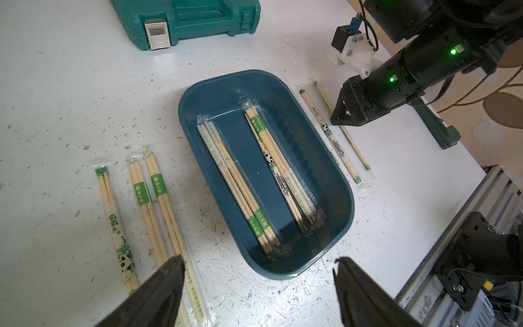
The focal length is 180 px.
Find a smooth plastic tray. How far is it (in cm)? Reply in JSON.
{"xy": [213, 97], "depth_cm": 26.2}
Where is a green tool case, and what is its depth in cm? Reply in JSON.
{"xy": [157, 22], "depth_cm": 27.8}
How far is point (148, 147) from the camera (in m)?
0.254
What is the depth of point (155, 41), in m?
0.297
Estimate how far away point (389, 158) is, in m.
0.379
